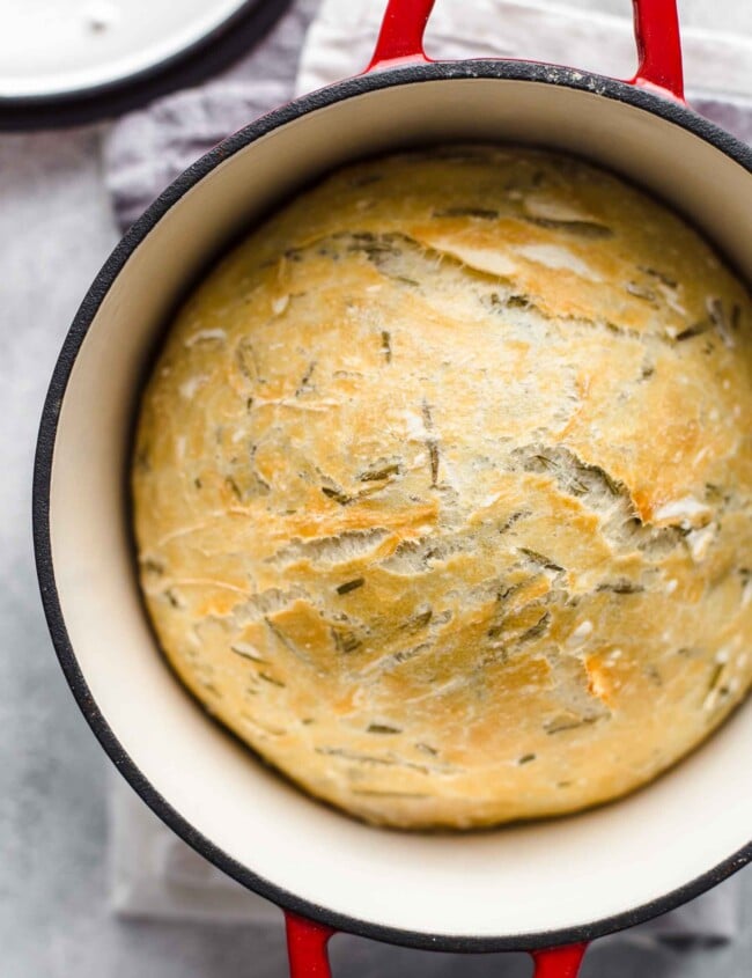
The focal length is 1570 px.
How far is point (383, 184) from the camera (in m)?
0.501
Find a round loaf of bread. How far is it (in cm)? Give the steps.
Position in the image: (457, 490)
Edges: (434, 823), (480, 147)
Apparent size = sqrt((480 - 434)^2 + (823 - 147)^2) = 678 px
Actual size: about 20.8 cm
Distance from the camera = focal length * actual size / apparent size = 1570 * 20.8 / 678 = 48.2 cm
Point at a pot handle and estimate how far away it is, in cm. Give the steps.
Position in the image: (319, 938)
Edges: (287, 945), (581, 963)
Apparent size = sqrt((581 - 287)^2 + (963 - 945)^2) = 295 px
Actual size: about 8.6 cm
Distance from the camera = focal length * actual size / apparent size = 1570 * 8.6 / 295 = 45.8 cm
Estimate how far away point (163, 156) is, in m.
0.586
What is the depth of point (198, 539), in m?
0.500
